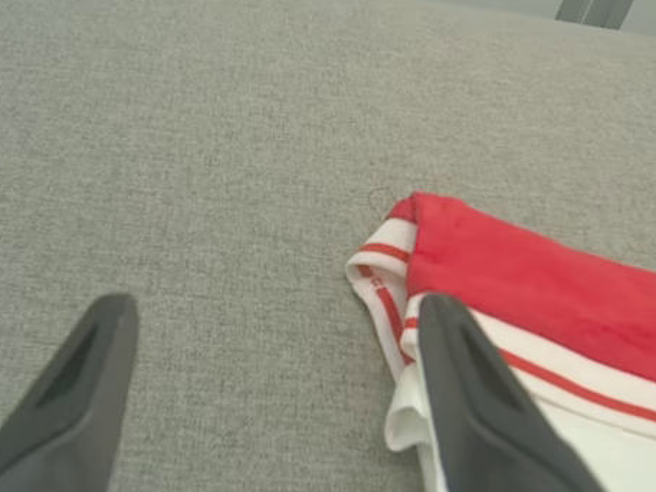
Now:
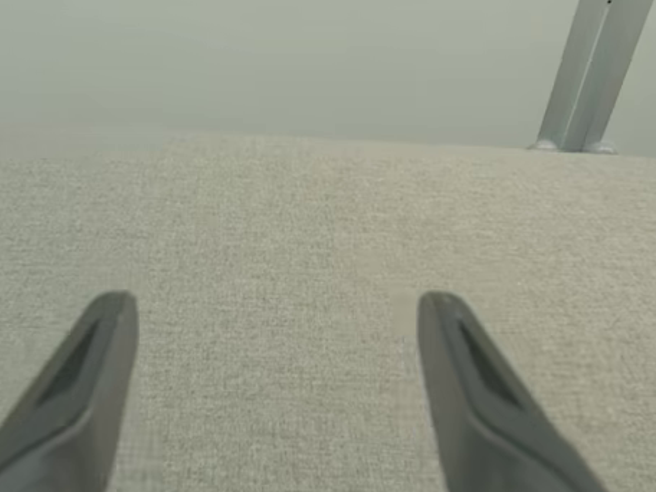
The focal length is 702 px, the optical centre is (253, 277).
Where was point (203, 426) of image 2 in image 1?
[204, 228]
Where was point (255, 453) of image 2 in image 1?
[256, 257]
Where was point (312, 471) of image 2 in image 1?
[314, 277]
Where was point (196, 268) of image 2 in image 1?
[201, 84]
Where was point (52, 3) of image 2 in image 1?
out of view
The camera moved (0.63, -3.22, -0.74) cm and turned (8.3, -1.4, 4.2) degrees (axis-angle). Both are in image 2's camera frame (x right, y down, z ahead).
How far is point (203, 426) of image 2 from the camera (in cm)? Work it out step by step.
Same point in image 1: (204, 228)
Lens distortion: small
Corrected for the turn = (204, 228) rotated by (-8.3, 1.4, -4.2) degrees = (221, 333)
Shift in y = 333 − 426 = -93 px
Pixels from centre = 333 − 277 = 56 px
Depth = (focal length × move down − pixels from centre × move ahead) / shift = (702 × (-3.22) − 56 × (-0.74)) / (-93) = (-2260.44 − (-41.44)) / (-93) = -2219 / (-93) = 23.9 cm
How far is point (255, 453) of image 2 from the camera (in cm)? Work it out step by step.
Same point in image 1: (256, 257)
Lens distortion: small
Corrected for the turn = (256, 257) rotated by (-8.3, 1.4, -4.2) degrees = (276, 358)
Shift in y = 358 − 453 = -95 px
Pixels from centre = 358 − 277 = 81 px
Depth = (focal length × move down − pixels from centre × move ahead) / shift = (702 × (-3.22) − 81 × (-0.74)) / (-95) = (-2260.44 − (-59.94)) / (-95) = -2200.5 / (-95) = 23.2 cm
